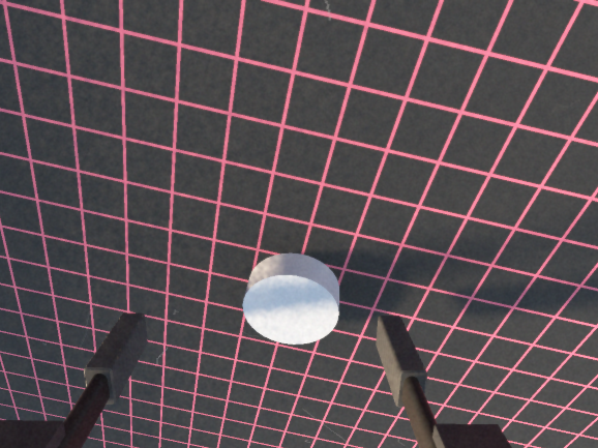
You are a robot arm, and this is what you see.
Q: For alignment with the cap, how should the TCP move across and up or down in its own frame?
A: 1.0 centimeters right, then 1.0 centimeters up
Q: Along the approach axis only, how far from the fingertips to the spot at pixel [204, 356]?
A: 3.1 centimeters
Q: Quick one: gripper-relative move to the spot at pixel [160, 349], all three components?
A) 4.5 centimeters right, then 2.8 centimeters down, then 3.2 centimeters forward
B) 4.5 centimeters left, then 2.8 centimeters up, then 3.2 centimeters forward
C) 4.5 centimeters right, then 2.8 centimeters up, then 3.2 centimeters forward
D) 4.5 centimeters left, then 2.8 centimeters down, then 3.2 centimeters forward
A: D
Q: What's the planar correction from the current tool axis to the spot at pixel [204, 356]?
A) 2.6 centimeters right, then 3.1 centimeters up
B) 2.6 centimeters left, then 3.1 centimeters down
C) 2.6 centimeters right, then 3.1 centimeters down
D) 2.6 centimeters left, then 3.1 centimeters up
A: B
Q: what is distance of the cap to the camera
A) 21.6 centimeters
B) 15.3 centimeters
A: B
